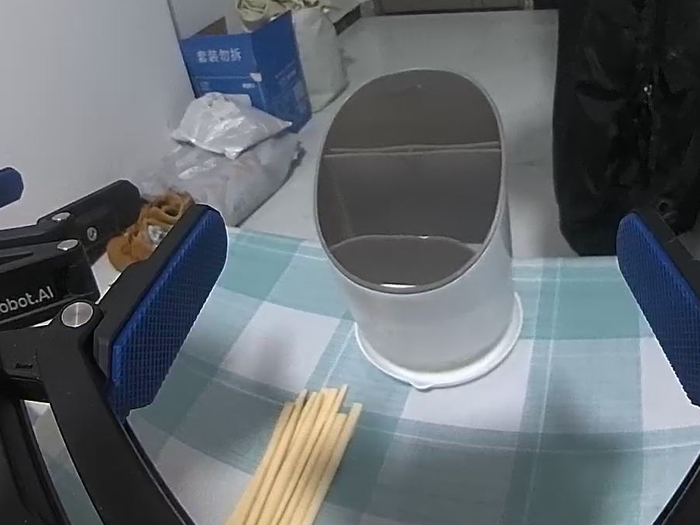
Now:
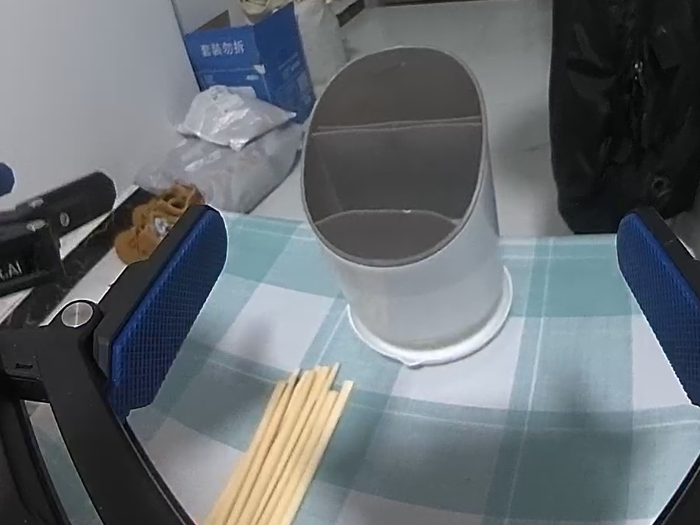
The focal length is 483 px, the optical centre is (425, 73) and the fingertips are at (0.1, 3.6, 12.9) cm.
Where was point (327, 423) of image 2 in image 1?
[336, 445]
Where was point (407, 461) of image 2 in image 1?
[419, 484]
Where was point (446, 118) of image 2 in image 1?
[463, 143]
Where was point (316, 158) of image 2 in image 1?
[330, 180]
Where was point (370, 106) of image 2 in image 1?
[385, 128]
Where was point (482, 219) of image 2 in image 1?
[499, 246]
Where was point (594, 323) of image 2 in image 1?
[604, 345]
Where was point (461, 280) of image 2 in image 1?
[474, 306]
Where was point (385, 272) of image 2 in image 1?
[399, 298]
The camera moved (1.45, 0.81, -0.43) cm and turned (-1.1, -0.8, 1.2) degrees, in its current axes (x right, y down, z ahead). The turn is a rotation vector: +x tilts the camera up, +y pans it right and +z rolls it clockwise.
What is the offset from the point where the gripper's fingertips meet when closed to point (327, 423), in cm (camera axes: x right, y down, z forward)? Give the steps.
Match in image 1: (336, 445)
Lens distortion: too large to triangulate
Estimated depth ≈ 23.4 cm
Right of the camera ≈ -6.0 cm
Down from the camera ≈ 21.4 cm
From the fingertips = (right, down, depth) - fingertips = (-6.0, 21.4, 23.4) - (0.1, 3.6, 12.9) = (-6.1, 17.8, 10.5) cm
If I closed now, would that point be between the fingertips? no
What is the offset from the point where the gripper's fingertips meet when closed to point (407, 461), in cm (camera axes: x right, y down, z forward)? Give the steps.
Match in image 1: (419, 484)
Lens distortion: too large to triangulate
Estimated depth ≈ 20.7 cm
Right of the camera ≈ -1.0 cm
Down from the camera ≈ 21.9 cm
From the fingertips = (right, down, depth) - fingertips = (-1.0, 21.9, 20.7) - (0.1, 3.6, 12.9) = (-1.1, 18.3, 7.8) cm
If I closed now, would that point be between the fingertips? no
